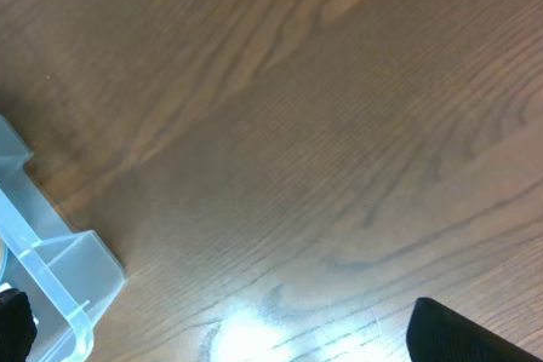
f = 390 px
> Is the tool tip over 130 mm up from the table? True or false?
true
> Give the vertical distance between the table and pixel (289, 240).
0 mm
